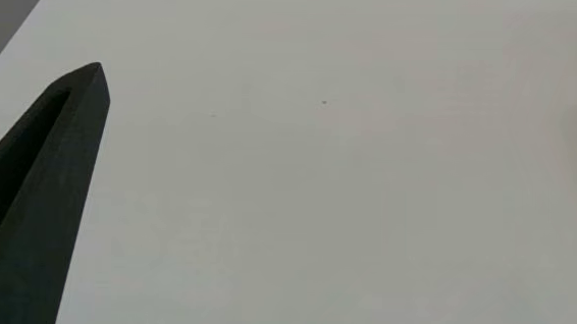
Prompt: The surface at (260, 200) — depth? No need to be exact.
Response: 38 cm.

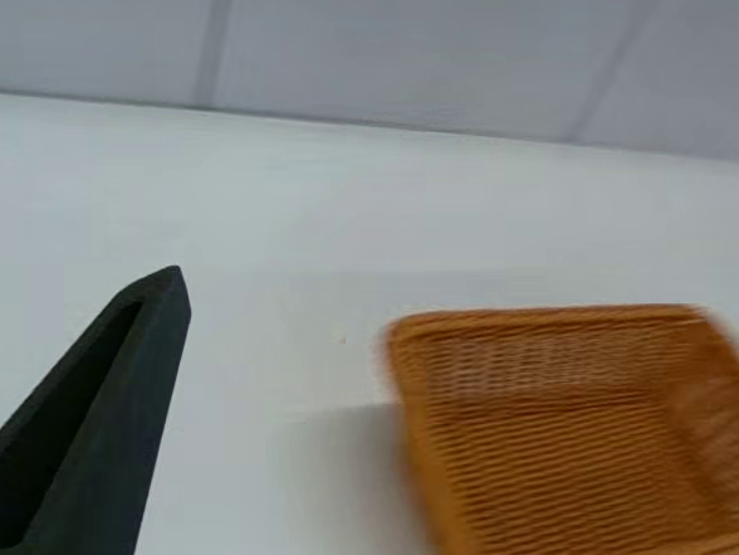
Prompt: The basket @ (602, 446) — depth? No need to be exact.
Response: 56 cm.

